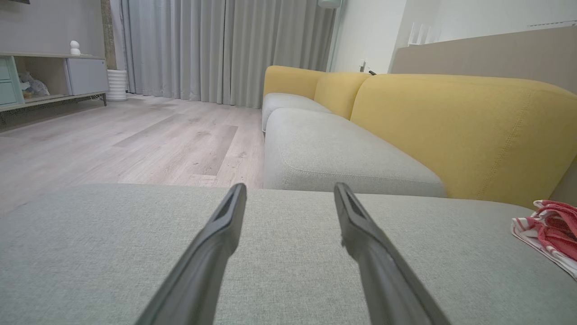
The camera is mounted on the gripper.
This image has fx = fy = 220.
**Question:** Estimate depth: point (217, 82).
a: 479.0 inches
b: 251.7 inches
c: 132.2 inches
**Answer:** c

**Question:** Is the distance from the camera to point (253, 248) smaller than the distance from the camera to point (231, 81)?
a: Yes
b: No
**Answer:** a

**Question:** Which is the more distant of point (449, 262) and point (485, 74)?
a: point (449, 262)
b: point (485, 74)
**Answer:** b

